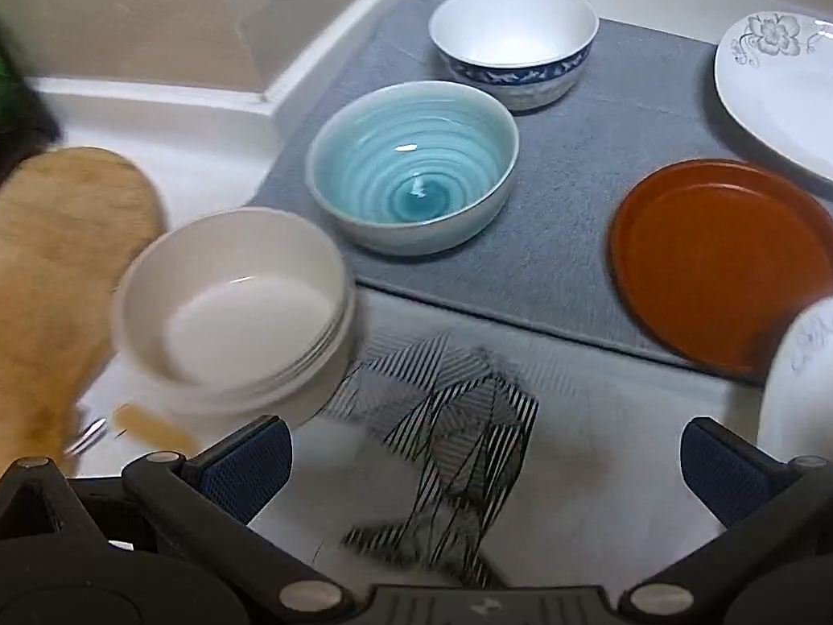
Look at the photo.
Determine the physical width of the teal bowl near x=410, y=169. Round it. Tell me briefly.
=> 0.13 m
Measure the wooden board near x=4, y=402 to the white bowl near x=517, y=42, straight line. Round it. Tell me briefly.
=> Somewhere around 0.51 m.
